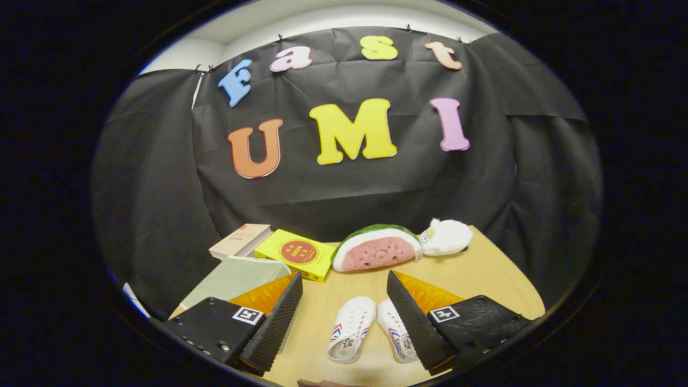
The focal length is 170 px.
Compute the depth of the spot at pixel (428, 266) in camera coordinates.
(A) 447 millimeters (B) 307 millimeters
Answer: A
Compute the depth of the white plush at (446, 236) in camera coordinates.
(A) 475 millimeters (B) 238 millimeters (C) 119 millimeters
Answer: A
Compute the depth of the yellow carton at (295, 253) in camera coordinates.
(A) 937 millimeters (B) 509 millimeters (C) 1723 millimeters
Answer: B
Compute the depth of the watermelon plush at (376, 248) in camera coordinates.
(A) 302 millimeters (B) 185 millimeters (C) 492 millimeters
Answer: C
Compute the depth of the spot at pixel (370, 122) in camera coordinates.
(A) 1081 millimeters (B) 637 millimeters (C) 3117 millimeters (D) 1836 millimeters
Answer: B
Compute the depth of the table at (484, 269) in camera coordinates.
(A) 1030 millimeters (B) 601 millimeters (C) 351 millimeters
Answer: C
